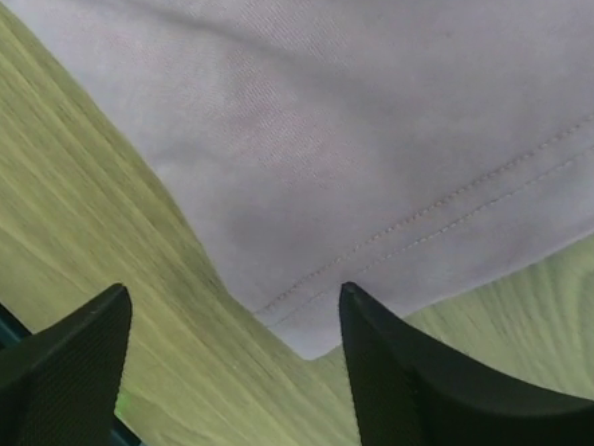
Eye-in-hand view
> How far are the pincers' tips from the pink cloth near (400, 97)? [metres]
The gap is 0.069 meters.
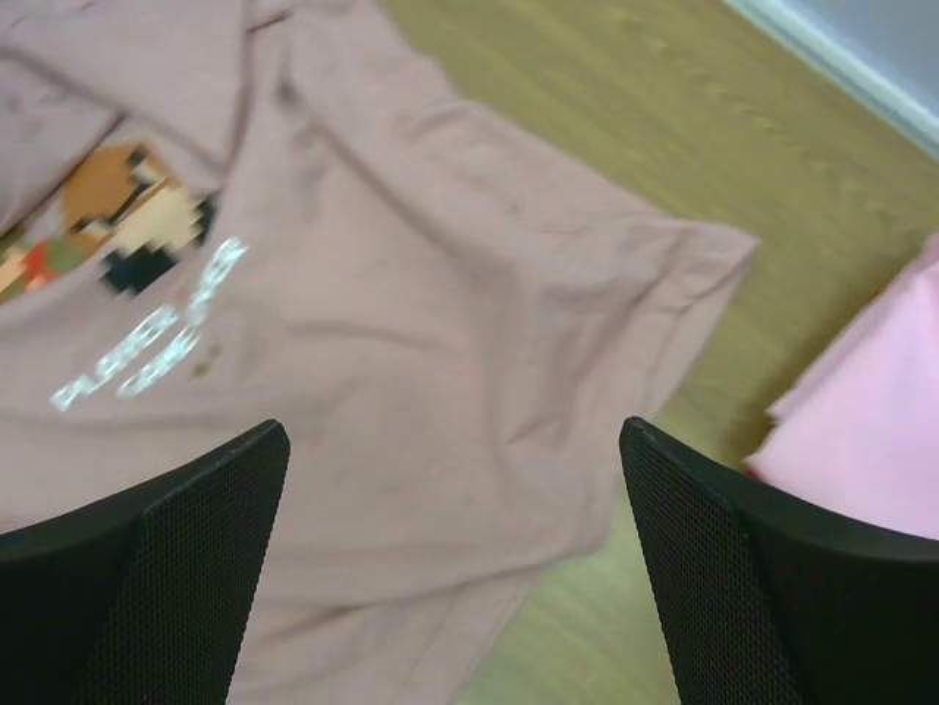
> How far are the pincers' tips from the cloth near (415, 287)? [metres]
The gap is 0.222 meters.
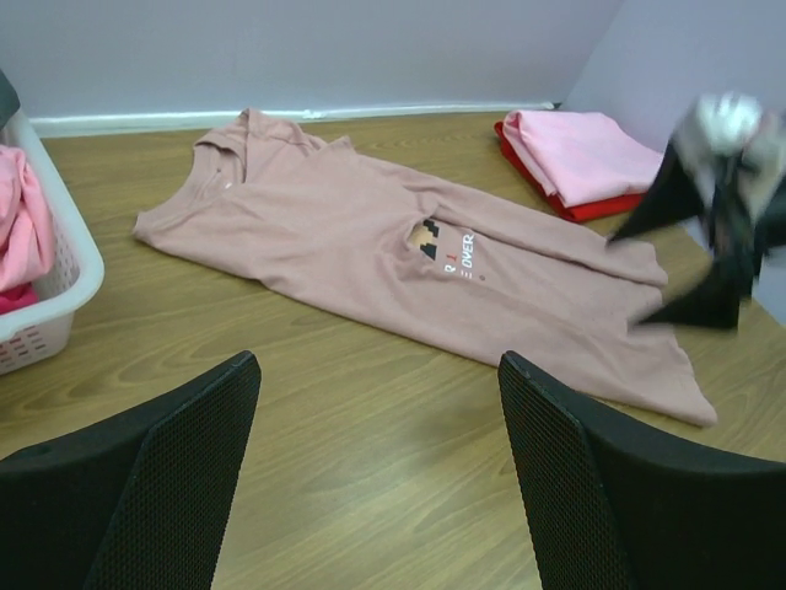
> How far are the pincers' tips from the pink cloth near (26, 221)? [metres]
The gap is 0.331 meters.
